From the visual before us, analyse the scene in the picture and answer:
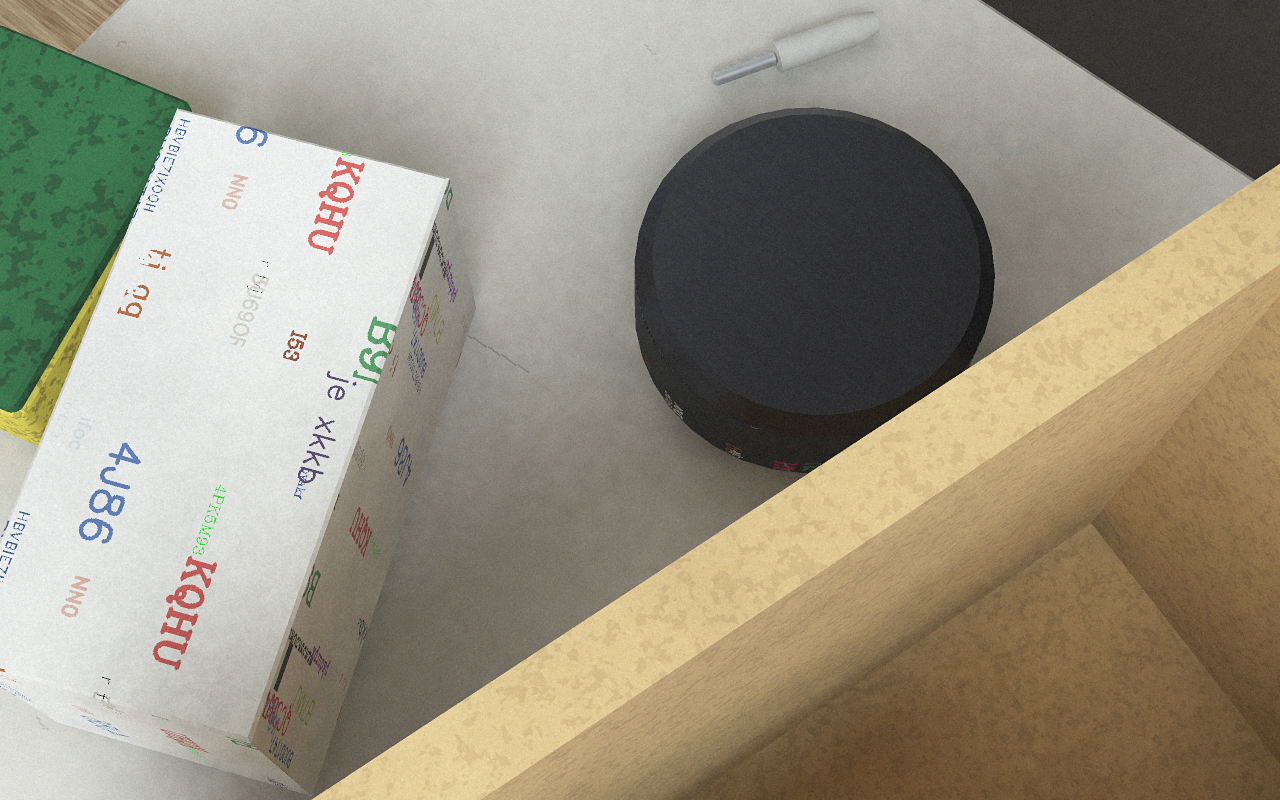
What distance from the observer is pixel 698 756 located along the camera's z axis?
0.37m

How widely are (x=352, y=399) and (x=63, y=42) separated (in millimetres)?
1156

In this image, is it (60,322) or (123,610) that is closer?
(123,610)

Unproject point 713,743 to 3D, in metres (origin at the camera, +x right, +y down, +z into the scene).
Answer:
(0.014, 0.067, 0.367)

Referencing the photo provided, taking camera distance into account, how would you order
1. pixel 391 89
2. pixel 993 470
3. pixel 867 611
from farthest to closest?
pixel 391 89
pixel 867 611
pixel 993 470

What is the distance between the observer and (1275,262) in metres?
0.29

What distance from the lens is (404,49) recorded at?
1.629ft

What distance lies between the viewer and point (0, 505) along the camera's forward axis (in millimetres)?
453

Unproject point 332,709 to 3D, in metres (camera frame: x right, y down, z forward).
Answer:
(-0.070, 0.071, 0.427)

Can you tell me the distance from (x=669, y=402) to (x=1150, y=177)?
141 mm

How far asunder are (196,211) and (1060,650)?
0.724 feet

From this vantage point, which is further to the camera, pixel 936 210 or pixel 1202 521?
pixel 936 210

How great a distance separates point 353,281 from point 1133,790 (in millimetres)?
210

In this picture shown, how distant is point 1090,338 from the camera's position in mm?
286

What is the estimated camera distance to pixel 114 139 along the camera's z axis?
0.45 meters

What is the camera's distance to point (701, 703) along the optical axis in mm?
312

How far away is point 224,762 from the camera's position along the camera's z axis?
0.41m
